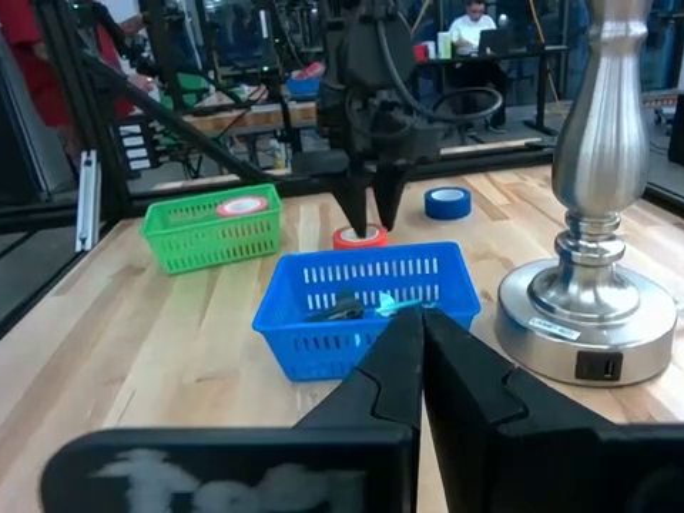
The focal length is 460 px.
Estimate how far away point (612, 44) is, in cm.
26.8
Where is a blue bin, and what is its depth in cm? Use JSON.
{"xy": [418, 271], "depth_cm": 40.7}
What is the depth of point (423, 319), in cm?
9.8
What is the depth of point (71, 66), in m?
0.61
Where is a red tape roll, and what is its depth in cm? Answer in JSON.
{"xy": [345, 237], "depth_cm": 52.4}
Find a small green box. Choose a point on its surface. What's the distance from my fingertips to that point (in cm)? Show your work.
Where the fingertips would meet: pixel (430, 335), depth: about 10.9 cm
Small green box: pixel (198, 240), depth: about 50.4 cm
Forward = object depth - fingertip depth = 50.4 - 10.9 = 39.5 cm
Right of the fingertips: about -21.5 cm
Down from the fingertips: about -3.7 cm
Straight-line distance = sqrt(forward^2 + right^2 + down^2) = sqrt(39.5^2 + (-21.5)^2 + (-3.7)^2) = 45.1 cm
